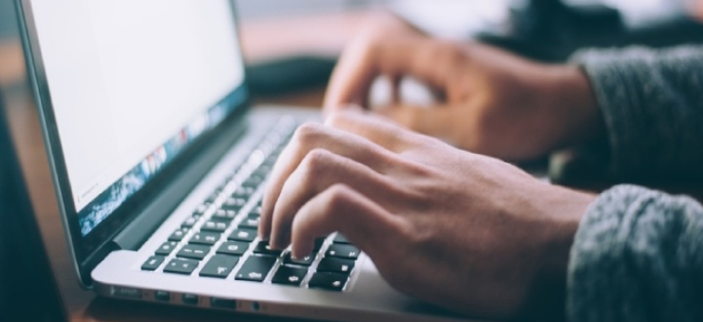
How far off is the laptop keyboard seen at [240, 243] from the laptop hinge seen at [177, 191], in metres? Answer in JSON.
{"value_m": 0.085}

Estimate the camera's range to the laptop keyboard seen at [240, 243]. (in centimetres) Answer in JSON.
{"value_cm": 56.6}

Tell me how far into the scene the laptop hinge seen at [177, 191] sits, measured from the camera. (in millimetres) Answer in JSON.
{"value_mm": 632}

